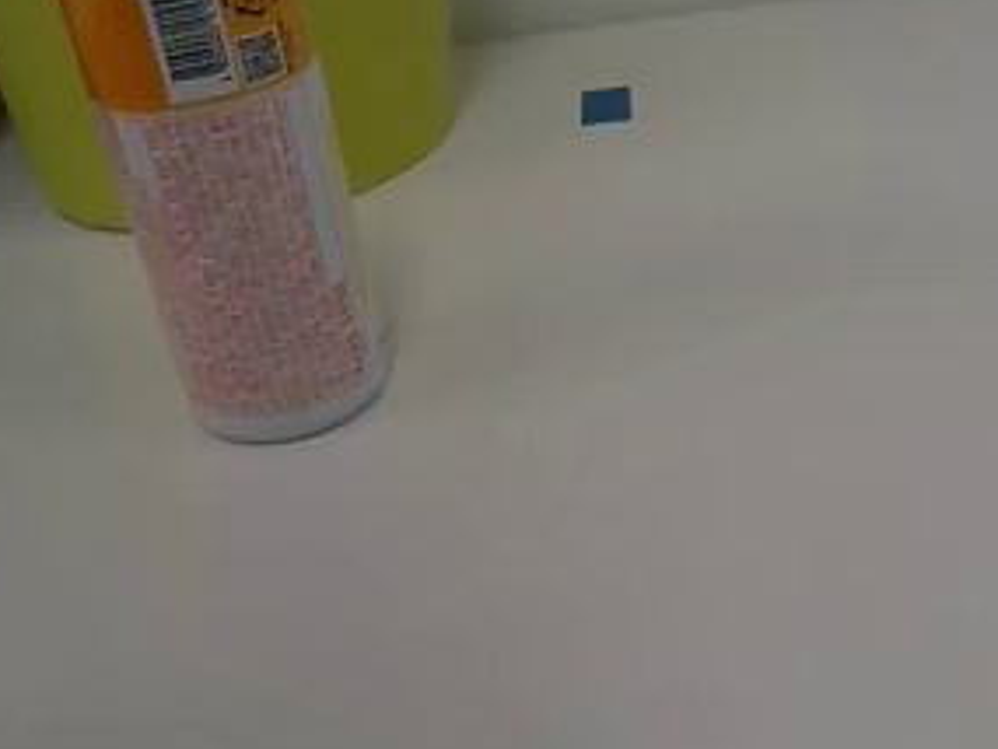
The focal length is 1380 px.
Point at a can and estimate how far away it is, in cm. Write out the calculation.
Location: (183, 19)
Endpoints: (113, 171), (327, 116)
Size in pixels = √((327 - 113)² + (171 - 116)²) = 221 px
Actual size ≈ 4.9 cm
Distance = focal length × actual size / size in pixels = 1380 × 4.9 / 221 = 30.6 cm
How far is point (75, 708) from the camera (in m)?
0.269
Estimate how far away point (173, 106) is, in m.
0.292
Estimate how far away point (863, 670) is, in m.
0.250
